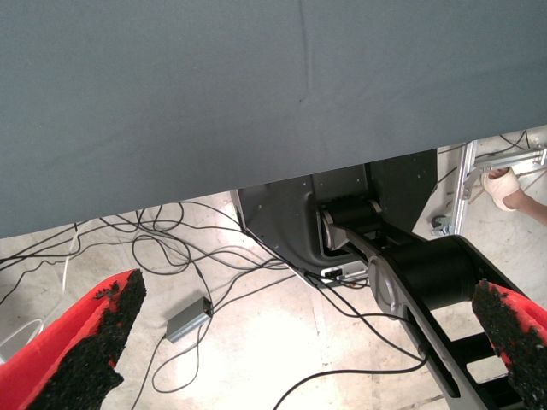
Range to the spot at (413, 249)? 0.615 m or so.
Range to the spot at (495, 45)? 0.288 m or so.
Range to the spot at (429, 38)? 0.274 m or so.
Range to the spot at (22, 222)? 0.275 m or so.
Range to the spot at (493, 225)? 1.573 m or so.
